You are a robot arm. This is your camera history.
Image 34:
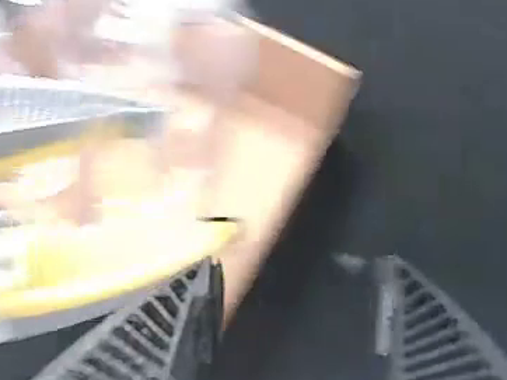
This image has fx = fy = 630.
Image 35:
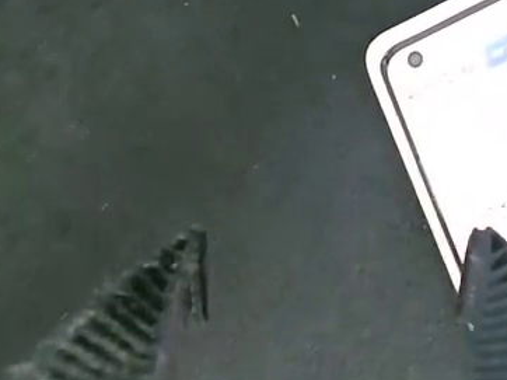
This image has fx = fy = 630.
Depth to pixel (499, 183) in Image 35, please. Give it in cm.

20

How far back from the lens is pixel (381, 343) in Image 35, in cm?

22

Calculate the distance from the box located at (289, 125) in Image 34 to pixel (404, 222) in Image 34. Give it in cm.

8

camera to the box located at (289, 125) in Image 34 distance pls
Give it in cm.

34

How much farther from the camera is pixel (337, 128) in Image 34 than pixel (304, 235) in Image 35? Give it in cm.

14

